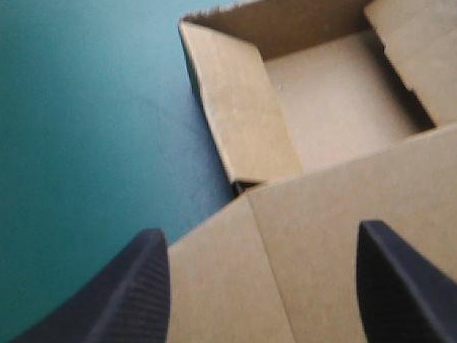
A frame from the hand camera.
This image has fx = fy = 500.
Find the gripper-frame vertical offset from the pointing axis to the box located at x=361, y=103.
Down by 0.094m
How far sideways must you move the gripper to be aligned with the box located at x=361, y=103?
Right by 0.116m
